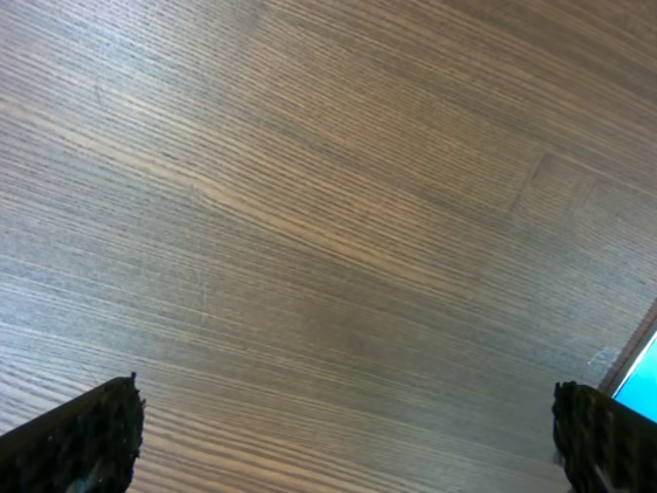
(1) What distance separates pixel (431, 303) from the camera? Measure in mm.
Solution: 256 millimetres
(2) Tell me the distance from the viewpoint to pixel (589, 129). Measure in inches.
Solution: 9.3 inches
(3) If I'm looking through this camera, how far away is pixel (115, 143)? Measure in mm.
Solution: 223 millimetres
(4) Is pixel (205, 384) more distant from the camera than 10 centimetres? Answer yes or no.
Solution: yes
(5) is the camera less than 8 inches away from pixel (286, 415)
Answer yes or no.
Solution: no
